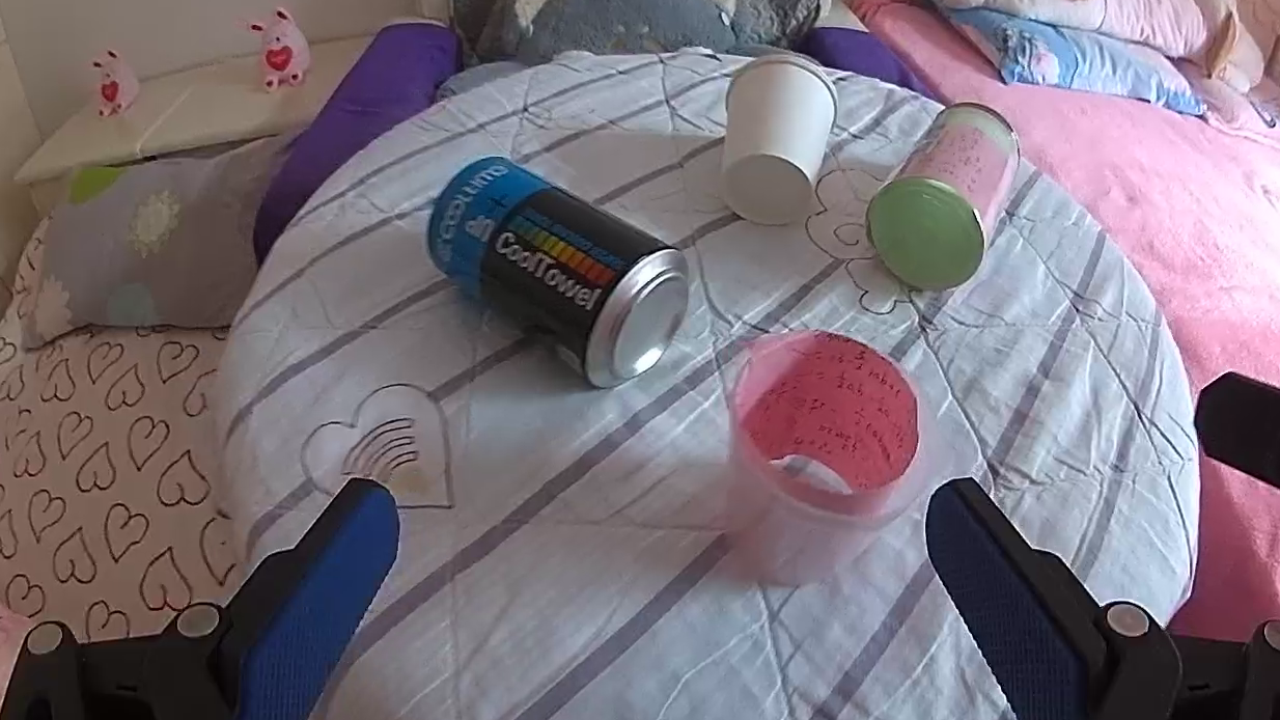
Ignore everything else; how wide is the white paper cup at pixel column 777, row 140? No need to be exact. 6 centimeters.
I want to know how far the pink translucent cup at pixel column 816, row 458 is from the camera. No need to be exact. 22 centimeters.
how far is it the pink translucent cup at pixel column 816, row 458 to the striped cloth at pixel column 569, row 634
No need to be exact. 10 centimeters.
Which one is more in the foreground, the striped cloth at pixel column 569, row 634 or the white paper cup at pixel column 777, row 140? The striped cloth.
